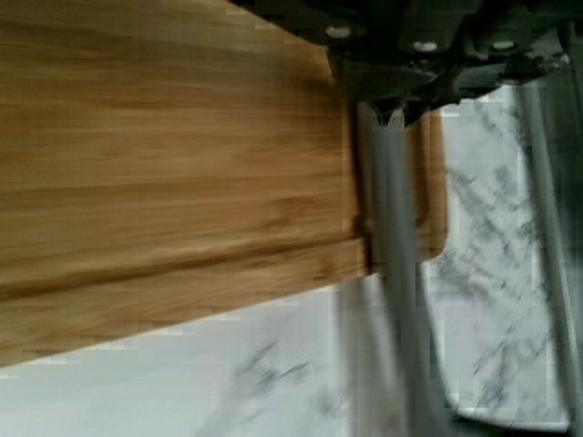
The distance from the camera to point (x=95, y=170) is 0.153 m.
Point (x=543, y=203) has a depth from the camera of 0.348 m.
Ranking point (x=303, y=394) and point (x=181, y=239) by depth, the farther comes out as point (x=303, y=394).
